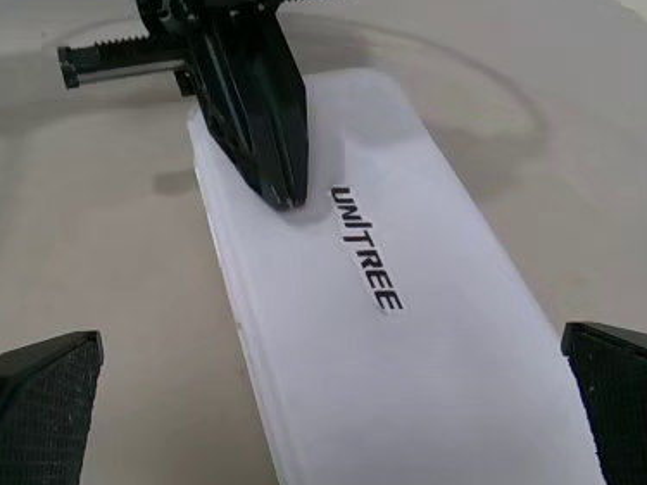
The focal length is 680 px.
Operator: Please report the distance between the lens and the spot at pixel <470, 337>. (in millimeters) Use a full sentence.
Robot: In camera coordinates, the spot at pixel <470, 337> has a depth of 221 mm.
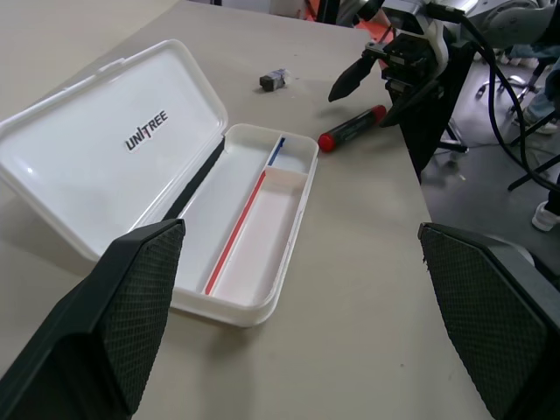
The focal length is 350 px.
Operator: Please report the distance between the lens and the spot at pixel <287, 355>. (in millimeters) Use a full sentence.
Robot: In camera coordinates, the spot at pixel <287, 355> has a depth of 184 mm.
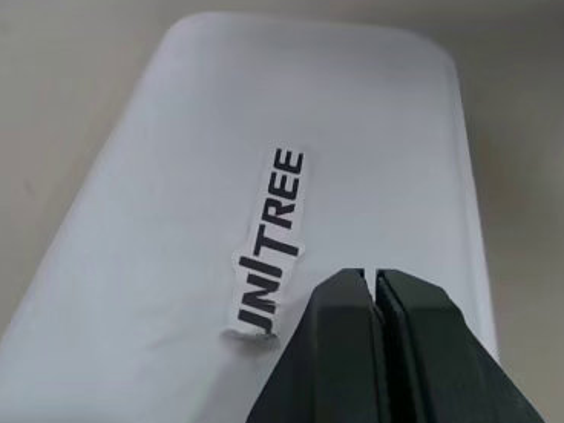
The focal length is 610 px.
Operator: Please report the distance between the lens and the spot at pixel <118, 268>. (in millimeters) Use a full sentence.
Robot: In camera coordinates, the spot at pixel <118, 268> has a depth of 116 mm.
